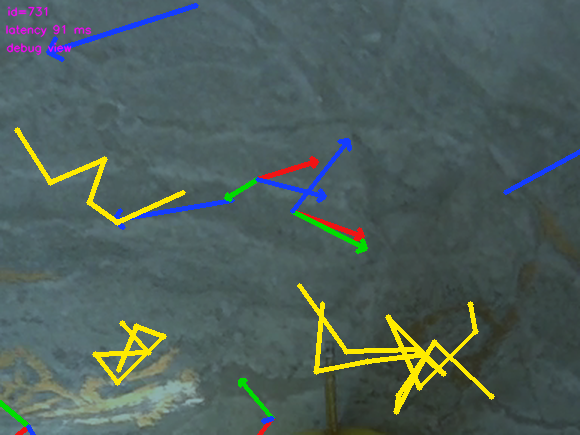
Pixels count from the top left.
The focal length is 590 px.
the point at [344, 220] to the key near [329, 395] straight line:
28 millimeters
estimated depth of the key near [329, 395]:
92 millimeters
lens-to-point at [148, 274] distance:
93 millimeters
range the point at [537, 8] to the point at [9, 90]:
78 millimeters
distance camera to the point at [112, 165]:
91 millimeters
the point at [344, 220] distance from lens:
88 millimeters
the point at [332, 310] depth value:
90 millimeters
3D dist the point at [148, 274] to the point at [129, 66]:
32 millimeters
